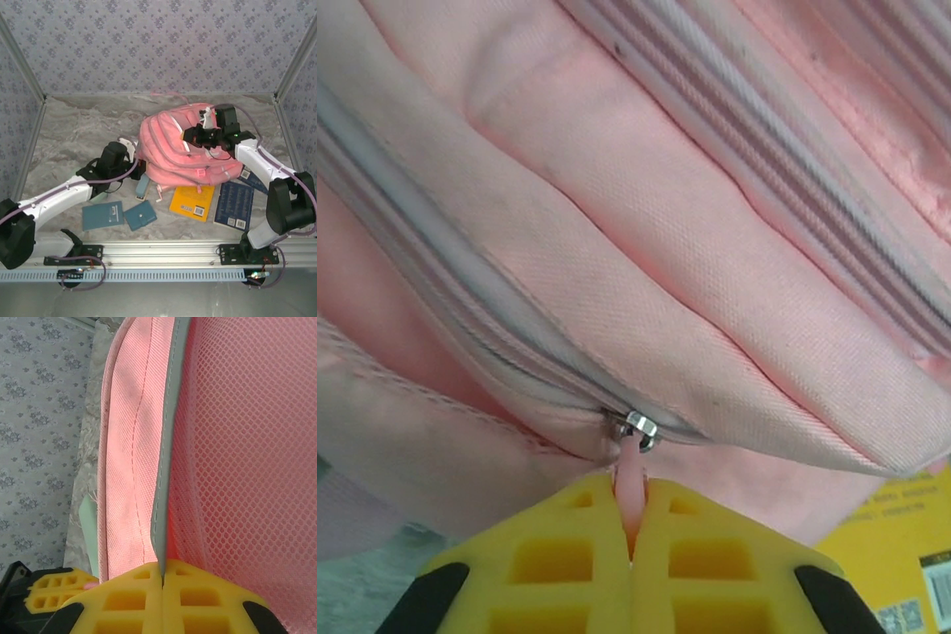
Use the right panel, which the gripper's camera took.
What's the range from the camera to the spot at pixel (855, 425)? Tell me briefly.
Roughly 0.100 meters.
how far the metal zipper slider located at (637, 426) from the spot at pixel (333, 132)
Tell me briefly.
The distance is about 0.078 meters.
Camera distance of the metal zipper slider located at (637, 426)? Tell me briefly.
Roughly 0.100 meters from the viewpoint.
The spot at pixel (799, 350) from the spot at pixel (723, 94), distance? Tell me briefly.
approx 0.050 meters
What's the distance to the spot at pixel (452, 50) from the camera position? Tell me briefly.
0.097 meters.
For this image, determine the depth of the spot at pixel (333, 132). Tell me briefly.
I'd estimate 0.092 meters.
